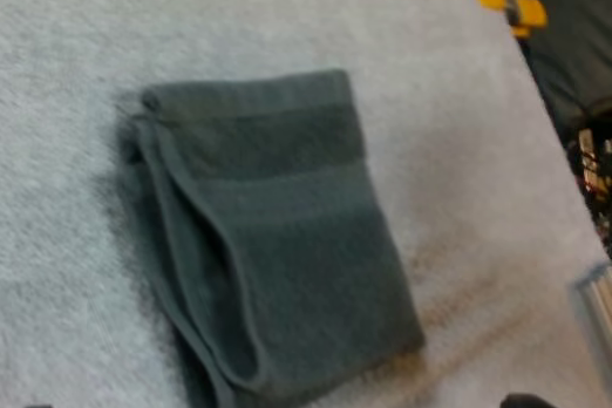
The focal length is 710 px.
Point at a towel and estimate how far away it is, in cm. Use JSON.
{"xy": [272, 237], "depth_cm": 34.0}
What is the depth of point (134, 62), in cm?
36.2
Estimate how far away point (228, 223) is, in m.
0.34
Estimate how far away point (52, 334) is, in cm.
28.9
